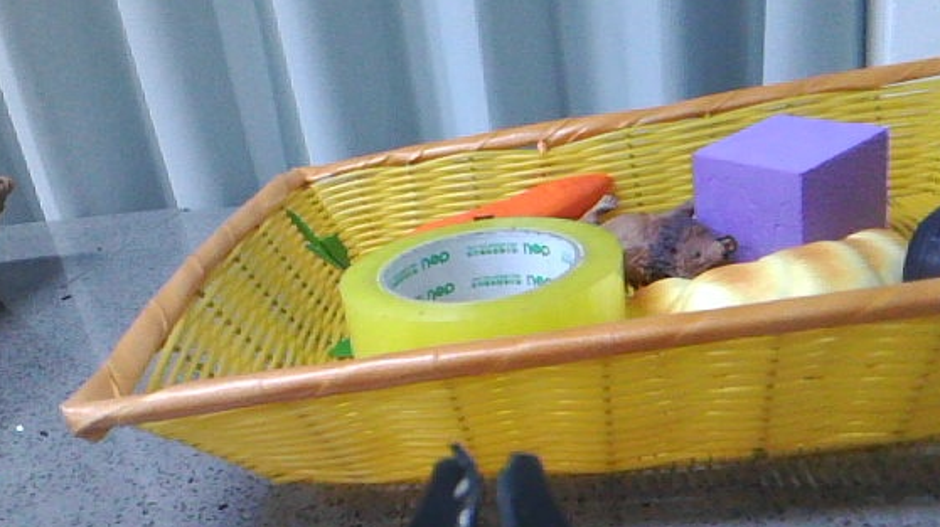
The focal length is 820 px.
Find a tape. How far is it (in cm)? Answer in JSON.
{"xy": [487, 278], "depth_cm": 36.3}
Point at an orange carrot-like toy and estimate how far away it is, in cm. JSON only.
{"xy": [568, 197], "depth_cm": 43.0}
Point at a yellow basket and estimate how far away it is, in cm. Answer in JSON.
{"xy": [561, 409], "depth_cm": 23.4}
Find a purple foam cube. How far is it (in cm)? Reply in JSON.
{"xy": [794, 180], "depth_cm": 34.1}
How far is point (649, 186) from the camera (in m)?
0.459
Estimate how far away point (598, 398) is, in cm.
22.9
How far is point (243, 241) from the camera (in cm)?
39.0
